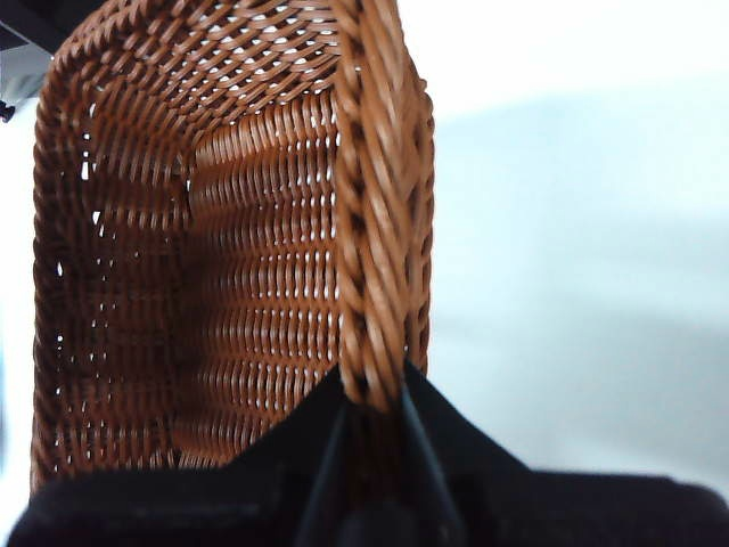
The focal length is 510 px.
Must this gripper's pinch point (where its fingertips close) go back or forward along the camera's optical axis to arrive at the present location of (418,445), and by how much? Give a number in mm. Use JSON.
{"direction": "back", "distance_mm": 39}

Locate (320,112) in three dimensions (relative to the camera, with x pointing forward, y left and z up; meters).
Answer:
(0.213, 0.022, 0.066)

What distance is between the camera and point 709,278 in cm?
25.5

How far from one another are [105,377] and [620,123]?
0.31 m

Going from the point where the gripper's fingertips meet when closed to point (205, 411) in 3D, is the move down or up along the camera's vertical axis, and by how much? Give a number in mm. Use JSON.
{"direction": "down", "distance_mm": 39}

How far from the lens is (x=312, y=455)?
84 mm

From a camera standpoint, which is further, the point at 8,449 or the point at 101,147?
the point at 8,449

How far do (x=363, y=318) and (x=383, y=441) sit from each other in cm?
2.6

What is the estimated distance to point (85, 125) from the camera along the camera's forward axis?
0.24 meters

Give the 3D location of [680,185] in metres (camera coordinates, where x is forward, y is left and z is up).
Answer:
(0.276, -0.164, 0.046)

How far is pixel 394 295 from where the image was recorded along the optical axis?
0.355 ft

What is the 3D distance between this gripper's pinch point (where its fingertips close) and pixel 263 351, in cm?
9.9

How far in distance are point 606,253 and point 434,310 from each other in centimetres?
10.5

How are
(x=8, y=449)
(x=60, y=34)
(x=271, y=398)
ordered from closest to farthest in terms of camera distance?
(x=271, y=398) → (x=60, y=34) → (x=8, y=449)

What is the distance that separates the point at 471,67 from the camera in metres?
0.37

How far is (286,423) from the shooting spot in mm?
94

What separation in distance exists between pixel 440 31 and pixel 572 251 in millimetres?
214

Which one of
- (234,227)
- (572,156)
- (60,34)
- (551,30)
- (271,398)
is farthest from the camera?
(60,34)

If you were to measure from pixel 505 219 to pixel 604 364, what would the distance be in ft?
0.34

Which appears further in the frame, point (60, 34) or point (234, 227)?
point (60, 34)

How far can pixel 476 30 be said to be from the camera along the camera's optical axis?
38.2 centimetres

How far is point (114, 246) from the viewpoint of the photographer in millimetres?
246

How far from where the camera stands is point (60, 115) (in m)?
0.23

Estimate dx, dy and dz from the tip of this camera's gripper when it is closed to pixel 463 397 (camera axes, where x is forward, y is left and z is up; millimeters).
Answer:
(166, -52, -47)

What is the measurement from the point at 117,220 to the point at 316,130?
11.0cm

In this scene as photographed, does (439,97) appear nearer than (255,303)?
No

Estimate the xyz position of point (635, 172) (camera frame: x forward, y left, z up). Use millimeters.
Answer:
(290, -147, 56)
